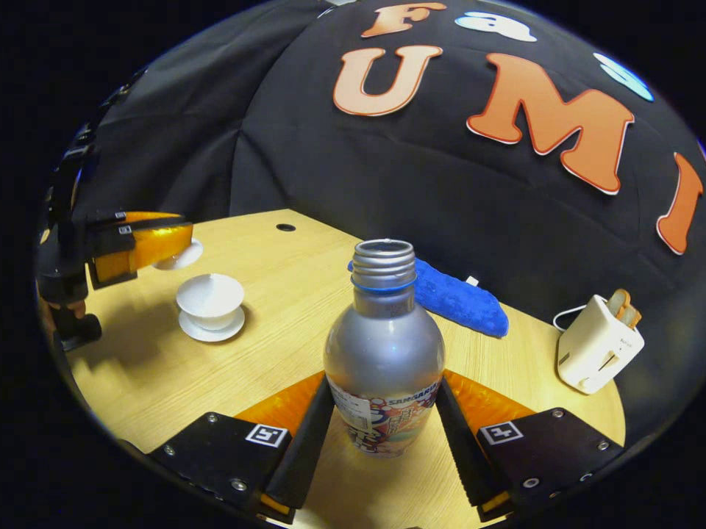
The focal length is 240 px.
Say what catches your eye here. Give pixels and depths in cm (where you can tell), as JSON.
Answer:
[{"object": "uncovered teacup", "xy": [211, 300]}, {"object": "white toaster", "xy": [598, 344]}, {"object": "upright water bottle", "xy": [384, 345]}, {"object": "folded blue towel", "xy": [456, 300], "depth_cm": 41.5}]

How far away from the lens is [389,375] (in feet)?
0.277

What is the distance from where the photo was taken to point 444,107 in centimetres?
37.4

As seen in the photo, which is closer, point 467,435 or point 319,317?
point 467,435

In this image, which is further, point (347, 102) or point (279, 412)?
point (347, 102)

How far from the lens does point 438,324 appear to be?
387 mm

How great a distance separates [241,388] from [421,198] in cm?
52.2

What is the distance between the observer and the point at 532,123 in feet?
0.918

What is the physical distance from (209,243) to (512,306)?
2.436 ft

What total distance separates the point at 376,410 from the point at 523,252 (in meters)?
0.494

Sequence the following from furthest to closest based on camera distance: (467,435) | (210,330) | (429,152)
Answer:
(429,152) → (210,330) → (467,435)

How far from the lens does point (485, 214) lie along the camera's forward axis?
436 mm

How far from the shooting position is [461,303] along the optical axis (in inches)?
16.10

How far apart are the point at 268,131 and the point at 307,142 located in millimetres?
205

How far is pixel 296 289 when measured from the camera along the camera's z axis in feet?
1.293

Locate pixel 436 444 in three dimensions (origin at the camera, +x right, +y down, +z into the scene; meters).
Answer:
(0.077, 0.208, 0.163)

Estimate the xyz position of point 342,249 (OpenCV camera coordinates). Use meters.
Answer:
(-0.026, -0.041, 0.576)

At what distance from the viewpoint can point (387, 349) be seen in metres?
0.087
